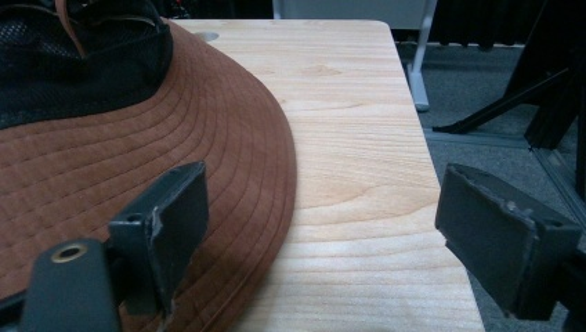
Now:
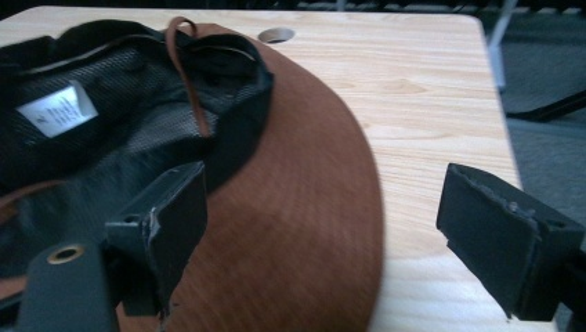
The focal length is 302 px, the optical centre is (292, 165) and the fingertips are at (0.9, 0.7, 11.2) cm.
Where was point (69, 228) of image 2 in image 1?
out of view
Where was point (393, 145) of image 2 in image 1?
[308, 115]
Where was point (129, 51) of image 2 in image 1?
[15, 25]
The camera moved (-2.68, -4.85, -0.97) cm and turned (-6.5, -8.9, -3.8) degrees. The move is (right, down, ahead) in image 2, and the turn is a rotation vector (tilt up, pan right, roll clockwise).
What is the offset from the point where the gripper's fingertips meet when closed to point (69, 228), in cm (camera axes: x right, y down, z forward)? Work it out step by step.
Same point in image 1: out of view, so can't triangulate
Estimated depth: about 20.0 cm
Right of the camera = (x - centre x) * depth / focal length = (69 - 292) * 20.0 / 302 = -14.8 cm
Down from the camera = (y - centre y) * depth / focal length = (228 - 165) * 20.0 / 302 = 4.2 cm
Offset = (right, down, depth) - fingertips = (-14.8, 4.2, 20.0) - (0.9, 0.7, 11.2) = (-15.7, 3.5, 8.8) cm
Is that point where the fingertips would close? no
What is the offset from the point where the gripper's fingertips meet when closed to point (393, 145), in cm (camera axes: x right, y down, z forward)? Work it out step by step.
Same point in image 1: (308, 115)
Lens distortion: small
Corrected for the turn = (308, 115) rotated by (6.5, 8.9, 3.8) degrees = (362, 80)
Parallax in y = 80 - 145 = -65 px
Pixels from centre = 80 - 165 = -85 px
Depth = (focal length * move down - pixels from centre * move ahead) / parallax = (302 * (-4.85) - (-85) * (-0.97)) / (-65) = (-1464.7 - 82.45) / (-65) = -1547.15 / (-65) = 23.8 cm
Right of the camera = (x - centre x) * depth / focal length = (393 - 292) * 23.8 / 302 = 8.0 cm
Down from the camera = (y - centre y) * depth / focal length = (145 - 165) * 23.8 / 302 = -1.6 cm
Offset = (right, down, depth) - fingertips = (8.0, -1.6, 23.8) - (0.9, 0.7, 11.2) = (7.1, -2.3, 12.6) cm
Is that point where the fingertips would close? no
